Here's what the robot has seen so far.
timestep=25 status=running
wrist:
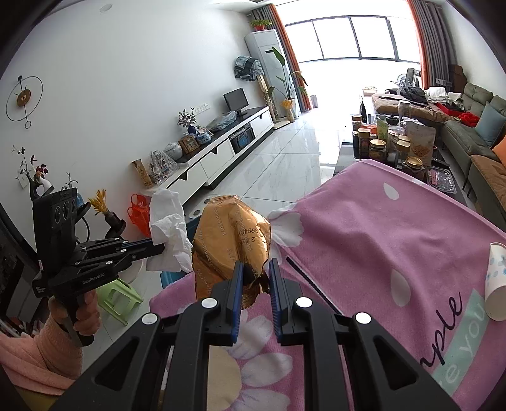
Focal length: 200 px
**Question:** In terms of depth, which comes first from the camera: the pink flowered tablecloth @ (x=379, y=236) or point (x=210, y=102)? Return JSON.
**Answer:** {"estimate": "pink flowered tablecloth @ (x=379, y=236)"}

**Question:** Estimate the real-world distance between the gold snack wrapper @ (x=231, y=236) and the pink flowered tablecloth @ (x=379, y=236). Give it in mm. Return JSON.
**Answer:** {"estimate_mm": 162}

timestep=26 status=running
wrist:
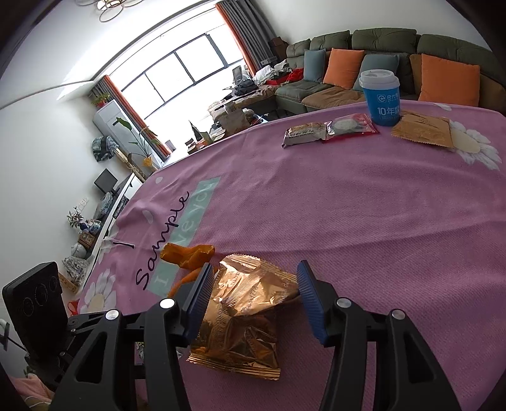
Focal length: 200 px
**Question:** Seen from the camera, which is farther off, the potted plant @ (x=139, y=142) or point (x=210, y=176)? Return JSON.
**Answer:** {"estimate": "potted plant @ (x=139, y=142)"}

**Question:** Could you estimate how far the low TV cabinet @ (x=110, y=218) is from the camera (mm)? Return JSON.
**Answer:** {"estimate_mm": 1746}

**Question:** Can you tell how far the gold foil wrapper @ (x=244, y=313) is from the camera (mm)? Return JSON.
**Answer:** {"estimate_mm": 103}

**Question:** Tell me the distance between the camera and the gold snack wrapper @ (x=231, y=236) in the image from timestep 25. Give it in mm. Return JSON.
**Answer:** {"estimate_mm": 144}

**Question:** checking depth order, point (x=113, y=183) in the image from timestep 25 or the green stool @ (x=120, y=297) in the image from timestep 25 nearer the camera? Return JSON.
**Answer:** {"estimate": "green stool @ (x=120, y=297) in the image from timestep 25"}

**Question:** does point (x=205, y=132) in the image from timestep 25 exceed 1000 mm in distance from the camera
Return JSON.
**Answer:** {"estimate": true}

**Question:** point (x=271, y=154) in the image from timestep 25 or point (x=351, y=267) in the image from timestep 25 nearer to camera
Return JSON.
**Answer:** {"estimate": "point (x=351, y=267) in the image from timestep 25"}

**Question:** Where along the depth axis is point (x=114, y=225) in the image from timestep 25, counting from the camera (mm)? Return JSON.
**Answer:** {"estimate_mm": 1196}

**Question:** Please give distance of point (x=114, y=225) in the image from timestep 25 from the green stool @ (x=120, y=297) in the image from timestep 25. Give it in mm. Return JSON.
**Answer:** {"estimate_mm": 552}

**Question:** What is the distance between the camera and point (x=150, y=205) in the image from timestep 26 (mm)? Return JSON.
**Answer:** {"estimate_mm": 315}

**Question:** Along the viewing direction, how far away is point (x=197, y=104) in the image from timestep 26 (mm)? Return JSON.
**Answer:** {"estimate_mm": 3995}

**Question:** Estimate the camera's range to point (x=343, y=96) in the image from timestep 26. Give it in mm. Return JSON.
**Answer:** {"estimate_mm": 1065}

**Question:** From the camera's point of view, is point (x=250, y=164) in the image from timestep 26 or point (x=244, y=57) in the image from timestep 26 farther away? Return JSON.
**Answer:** {"estimate": "point (x=244, y=57) in the image from timestep 26"}

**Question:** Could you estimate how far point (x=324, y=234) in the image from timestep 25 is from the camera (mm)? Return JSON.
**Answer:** {"estimate_mm": 214}

